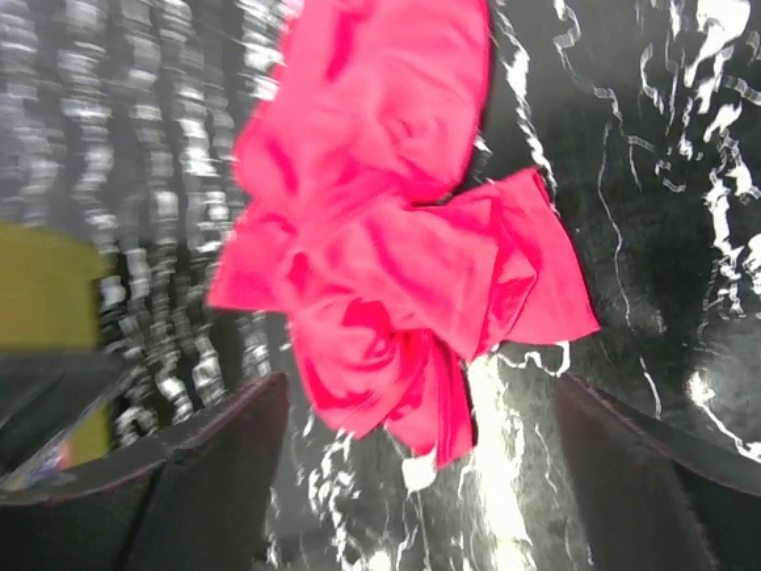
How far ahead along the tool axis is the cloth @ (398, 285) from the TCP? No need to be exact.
15 cm
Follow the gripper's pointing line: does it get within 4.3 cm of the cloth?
no
